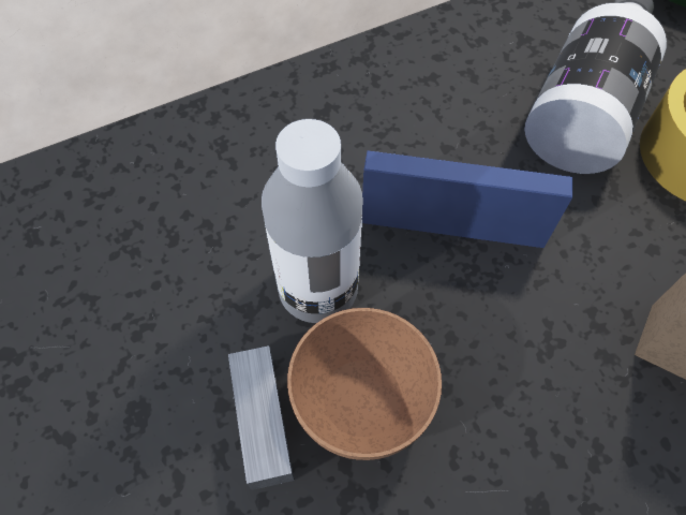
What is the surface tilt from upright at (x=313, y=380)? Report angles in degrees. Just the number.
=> 40
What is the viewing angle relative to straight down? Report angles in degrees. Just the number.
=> 29
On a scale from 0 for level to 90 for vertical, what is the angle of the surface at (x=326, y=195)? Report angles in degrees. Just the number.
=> 65
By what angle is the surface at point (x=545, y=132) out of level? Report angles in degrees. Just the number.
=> 90
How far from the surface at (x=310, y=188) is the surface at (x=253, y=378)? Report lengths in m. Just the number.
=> 0.129
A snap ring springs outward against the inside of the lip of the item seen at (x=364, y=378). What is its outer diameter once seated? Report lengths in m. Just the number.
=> 0.082
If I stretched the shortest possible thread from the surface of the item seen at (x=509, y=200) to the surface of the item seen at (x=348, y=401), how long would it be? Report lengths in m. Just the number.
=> 0.081
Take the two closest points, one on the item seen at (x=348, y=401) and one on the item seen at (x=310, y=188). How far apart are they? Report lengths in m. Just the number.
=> 0.012
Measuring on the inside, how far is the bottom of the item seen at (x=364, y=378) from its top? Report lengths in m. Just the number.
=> 0.037
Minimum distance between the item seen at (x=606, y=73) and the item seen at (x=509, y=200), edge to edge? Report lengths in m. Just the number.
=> 0.056
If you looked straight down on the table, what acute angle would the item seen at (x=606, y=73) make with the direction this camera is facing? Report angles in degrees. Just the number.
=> 28
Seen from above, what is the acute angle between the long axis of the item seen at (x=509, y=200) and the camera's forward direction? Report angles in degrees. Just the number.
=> 81
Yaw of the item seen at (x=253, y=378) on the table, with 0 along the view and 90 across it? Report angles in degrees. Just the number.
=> 13
